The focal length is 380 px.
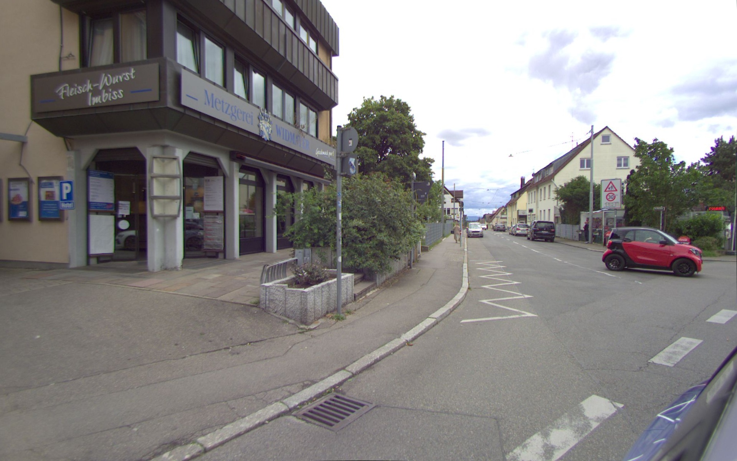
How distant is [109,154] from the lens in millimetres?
8204

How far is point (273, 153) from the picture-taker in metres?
11.1

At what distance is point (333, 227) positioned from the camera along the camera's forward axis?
29.9 feet

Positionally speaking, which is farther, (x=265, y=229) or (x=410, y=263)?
(x=410, y=263)

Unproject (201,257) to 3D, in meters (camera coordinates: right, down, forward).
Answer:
(-4.11, 0.77, 9.67)

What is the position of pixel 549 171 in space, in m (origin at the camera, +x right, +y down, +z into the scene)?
(25.16, -7.04, 51.54)

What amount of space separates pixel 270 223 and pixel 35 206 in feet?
18.1

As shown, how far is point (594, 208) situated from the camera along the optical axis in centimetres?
3046

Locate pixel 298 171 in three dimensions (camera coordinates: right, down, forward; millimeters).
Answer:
(-2138, -1707, 12405)

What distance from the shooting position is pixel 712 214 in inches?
965

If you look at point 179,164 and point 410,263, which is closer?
point 179,164

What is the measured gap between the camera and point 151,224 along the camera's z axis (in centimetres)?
760

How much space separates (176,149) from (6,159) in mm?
4789

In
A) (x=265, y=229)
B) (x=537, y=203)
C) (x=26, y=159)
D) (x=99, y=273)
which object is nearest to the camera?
(x=99, y=273)

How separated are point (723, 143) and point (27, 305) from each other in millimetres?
65240

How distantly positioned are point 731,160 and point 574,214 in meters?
28.6

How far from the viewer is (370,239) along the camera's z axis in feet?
30.6

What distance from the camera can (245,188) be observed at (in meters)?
16.5

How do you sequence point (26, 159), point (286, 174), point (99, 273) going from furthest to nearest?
point (286, 174), point (26, 159), point (99, 273)

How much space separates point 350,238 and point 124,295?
4.51 m

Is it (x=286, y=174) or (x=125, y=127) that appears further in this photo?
(x=286, y=174)

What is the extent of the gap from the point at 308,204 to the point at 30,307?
5.46 metres

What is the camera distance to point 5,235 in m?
9.04
